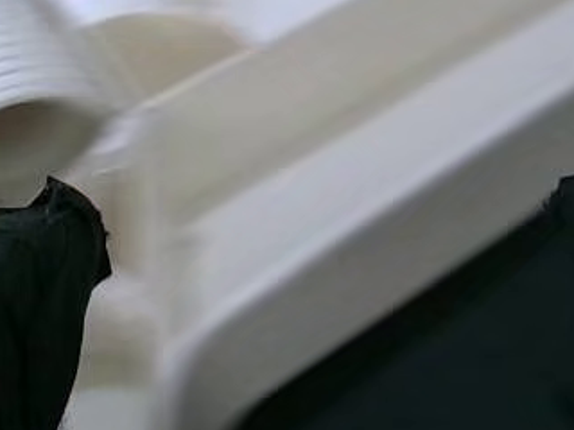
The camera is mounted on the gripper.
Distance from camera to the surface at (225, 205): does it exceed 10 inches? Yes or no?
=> No.
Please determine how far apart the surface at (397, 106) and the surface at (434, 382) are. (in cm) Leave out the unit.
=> 5.3
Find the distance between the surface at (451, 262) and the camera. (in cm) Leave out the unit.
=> 14.9
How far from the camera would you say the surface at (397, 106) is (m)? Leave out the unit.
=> 0.147
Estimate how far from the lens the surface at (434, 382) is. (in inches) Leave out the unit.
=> 5.4
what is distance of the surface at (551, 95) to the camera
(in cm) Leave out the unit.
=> 13.9
